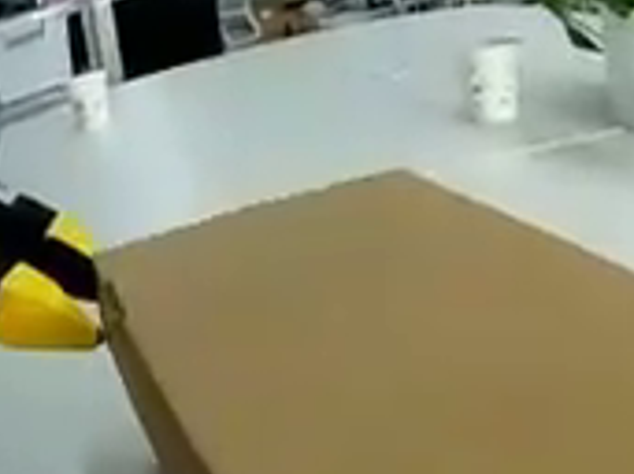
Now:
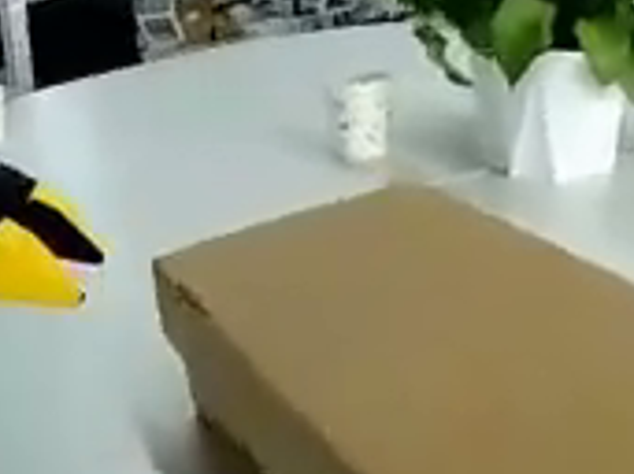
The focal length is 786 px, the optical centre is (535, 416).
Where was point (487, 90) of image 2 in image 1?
[620, 52]
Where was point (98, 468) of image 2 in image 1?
hidden
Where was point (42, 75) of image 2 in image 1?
[131, 67]
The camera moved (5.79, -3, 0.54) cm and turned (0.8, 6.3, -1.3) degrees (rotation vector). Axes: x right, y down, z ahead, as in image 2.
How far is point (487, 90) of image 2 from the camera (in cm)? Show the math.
In image 1: (620, 52)
Lens distortion: too large to triangulate
Estimated depth ≈ 68.2 cm
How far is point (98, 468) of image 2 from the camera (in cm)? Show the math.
In image 1: hidden, so can't triangulate
Estimated depth ≈ 34.8 cm
